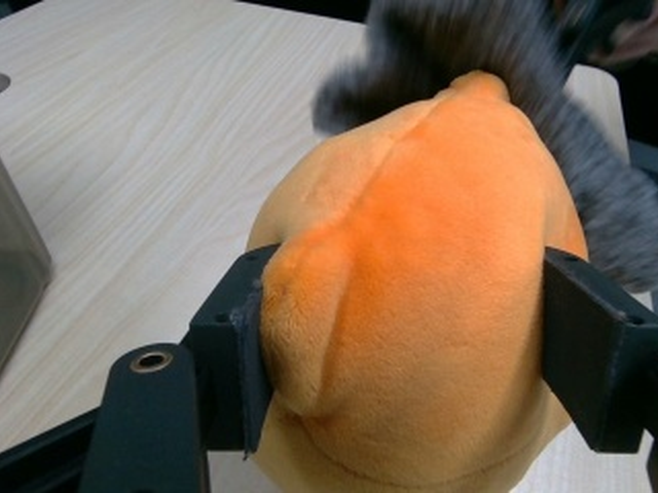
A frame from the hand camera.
| depth at pixel [33, 161] | 32.2 centimeters. |
| nearer of pixel [40, 48] and pixel [387, 331] | Pixel [387, 331]. |
| pixel [473, 370] range from camera | 7.9 centimeters. |
| pixel [293, 268] camera range | 8.4 centimeters. |
| pixel [253, 97] depth (from camera) | 37.8 centimeters. |
| distance camera to pixel [453, 270] | 8.1 centimeters. |
